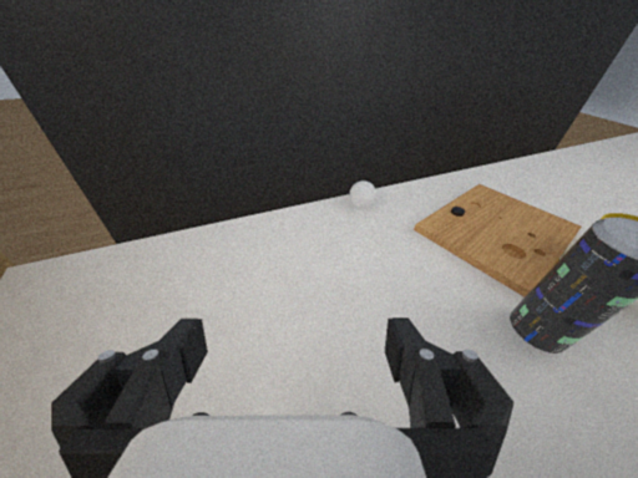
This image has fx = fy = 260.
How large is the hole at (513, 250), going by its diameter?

29 mm

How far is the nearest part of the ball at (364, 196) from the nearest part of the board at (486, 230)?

76 mm

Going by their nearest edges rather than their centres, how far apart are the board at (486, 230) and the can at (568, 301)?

17 mm

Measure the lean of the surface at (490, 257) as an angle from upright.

90°

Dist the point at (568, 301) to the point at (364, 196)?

266 mm

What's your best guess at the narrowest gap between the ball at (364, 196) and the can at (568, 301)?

231 mm

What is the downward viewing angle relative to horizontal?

42°

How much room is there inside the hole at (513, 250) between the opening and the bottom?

9 mm

